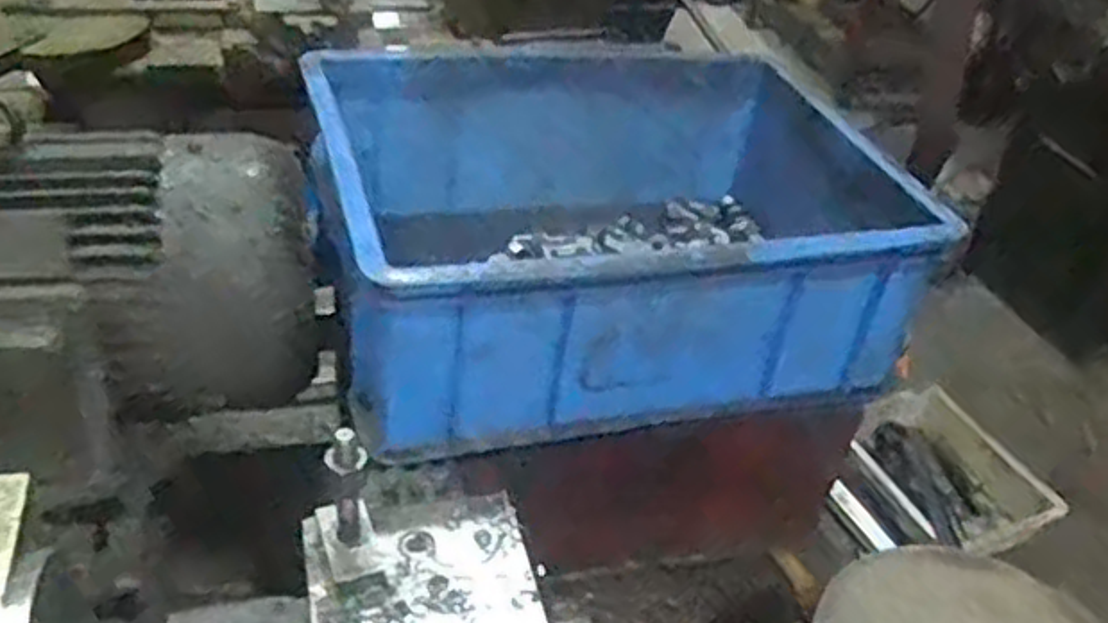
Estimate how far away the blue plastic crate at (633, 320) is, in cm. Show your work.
Opposite edges: (336, 307), (963, 220)
Real size ≈ 47.7 cm
Apparent size = √((963 − 336)² + (307 − 220)²) = 633 px
Focal length ≈ 1040 px
Depth = focal length × real size ÷ apparent size = 1040 × 47.7 ÷ 633 = 78.4 cm
